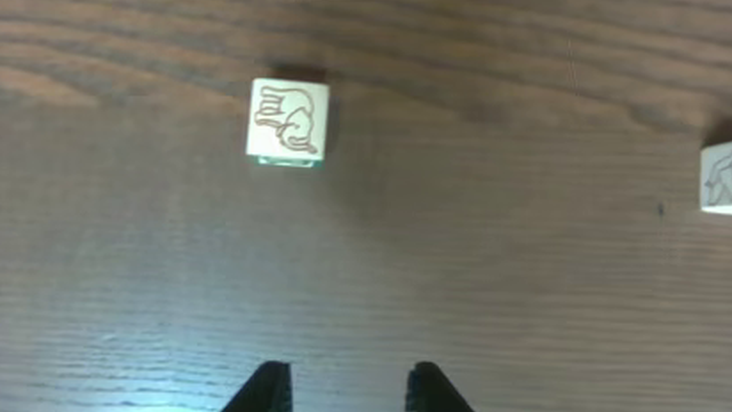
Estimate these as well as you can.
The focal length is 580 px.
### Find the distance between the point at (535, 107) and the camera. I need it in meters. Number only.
0.266

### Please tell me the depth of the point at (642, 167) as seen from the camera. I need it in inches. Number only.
10.6

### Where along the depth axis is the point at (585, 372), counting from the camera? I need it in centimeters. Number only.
26.2

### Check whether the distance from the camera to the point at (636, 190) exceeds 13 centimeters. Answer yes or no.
Yes.

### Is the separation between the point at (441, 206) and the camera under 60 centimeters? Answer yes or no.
Yes.

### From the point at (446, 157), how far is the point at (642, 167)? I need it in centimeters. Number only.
9.2

